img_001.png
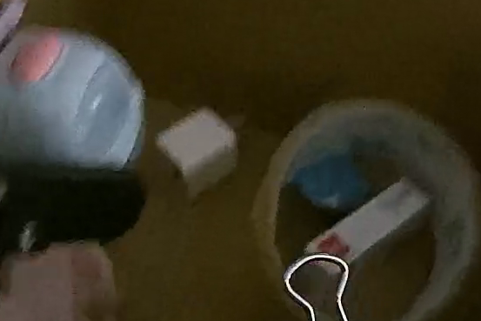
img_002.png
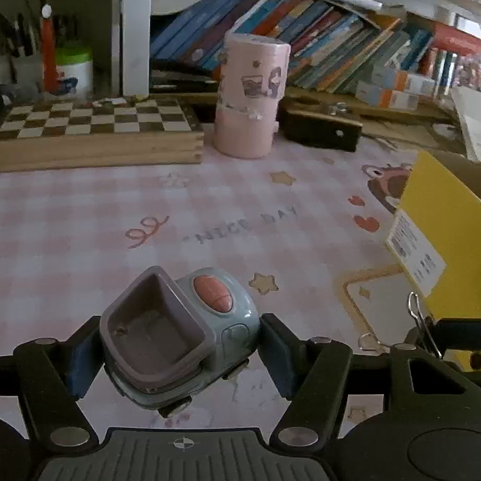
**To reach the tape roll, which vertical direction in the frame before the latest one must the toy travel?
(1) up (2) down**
(2) down

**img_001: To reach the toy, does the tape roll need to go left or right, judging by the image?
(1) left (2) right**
(1) left

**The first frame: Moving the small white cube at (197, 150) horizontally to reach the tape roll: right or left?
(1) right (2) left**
(1) right

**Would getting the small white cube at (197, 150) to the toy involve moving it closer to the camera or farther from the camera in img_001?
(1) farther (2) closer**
(2) closer

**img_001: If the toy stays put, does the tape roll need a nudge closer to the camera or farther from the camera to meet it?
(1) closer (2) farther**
(1) closer

